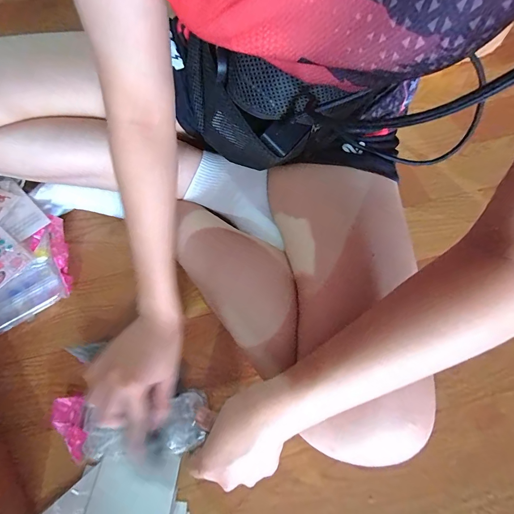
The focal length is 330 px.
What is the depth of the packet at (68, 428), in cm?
35.3
